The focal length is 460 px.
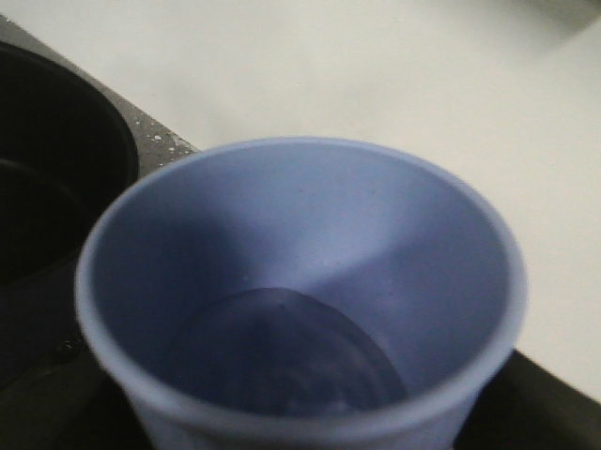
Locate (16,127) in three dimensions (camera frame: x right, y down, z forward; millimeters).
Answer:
(-188, -58, 302)

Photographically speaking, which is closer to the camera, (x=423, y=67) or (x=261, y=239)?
(x=261, y=239)

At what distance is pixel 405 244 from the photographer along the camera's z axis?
12.5 cm

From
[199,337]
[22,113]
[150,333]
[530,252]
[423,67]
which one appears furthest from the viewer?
[530,252]

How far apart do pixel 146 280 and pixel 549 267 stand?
38.9 cm

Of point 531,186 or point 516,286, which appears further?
point 531,186

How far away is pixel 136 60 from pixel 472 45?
324 mm

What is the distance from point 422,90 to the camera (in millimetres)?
372

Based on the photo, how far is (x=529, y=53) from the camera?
33.0 cm

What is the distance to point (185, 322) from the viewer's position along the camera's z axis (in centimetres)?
12.6

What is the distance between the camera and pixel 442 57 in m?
0.354

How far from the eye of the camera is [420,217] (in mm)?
120

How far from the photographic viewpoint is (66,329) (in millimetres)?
224

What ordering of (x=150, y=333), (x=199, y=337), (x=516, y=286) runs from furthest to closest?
(x=199, y=337) > (x=150, y=333) > (x=516, y=286)

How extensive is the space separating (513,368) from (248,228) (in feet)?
0.256

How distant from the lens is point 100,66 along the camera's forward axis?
19.57 inches

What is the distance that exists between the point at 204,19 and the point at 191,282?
14.02 inches

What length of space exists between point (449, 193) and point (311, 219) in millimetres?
43

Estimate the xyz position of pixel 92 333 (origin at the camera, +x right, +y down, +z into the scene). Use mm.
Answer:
(-35, 19, 76)

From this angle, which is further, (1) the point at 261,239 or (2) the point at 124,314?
(1) the point at 261,239

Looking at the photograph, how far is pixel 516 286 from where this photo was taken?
85 mm

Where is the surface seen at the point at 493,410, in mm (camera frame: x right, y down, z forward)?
(34, 35, 82)

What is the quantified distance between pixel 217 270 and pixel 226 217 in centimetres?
1.7
